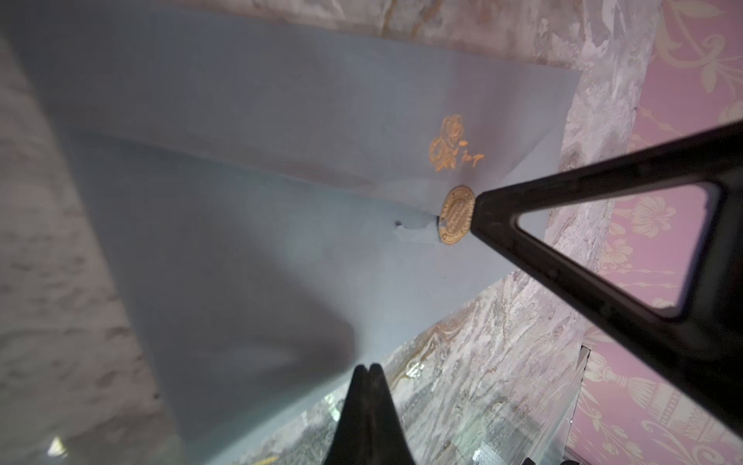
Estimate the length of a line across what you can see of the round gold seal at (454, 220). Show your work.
Actual size ≈ 2.5 cm
Edge pixels: (449, 244), (462, 186)
Size in the image = √((462 − 449)² + (244 − 186)²) = 59 px
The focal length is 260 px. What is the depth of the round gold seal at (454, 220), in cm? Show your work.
Depth = focal length × actual size ÷ size in the image = 260 × 2.5 ÷ 59 = 11.0 cm
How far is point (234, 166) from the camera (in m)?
0.062
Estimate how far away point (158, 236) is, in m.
0.057
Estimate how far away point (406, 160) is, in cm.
9.2
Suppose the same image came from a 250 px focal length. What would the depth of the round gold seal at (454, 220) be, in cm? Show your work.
Depth = focal length × actual size ÷ size in the image = 250 × 2.5 ÷ 59 = 10.6 cm
